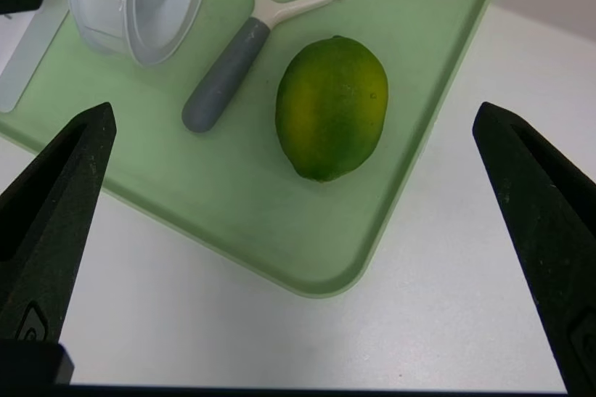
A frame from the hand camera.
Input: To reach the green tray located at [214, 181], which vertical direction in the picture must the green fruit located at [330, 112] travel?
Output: down
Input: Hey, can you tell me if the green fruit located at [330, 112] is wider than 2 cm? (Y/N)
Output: Y
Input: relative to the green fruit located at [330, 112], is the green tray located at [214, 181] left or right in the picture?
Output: left
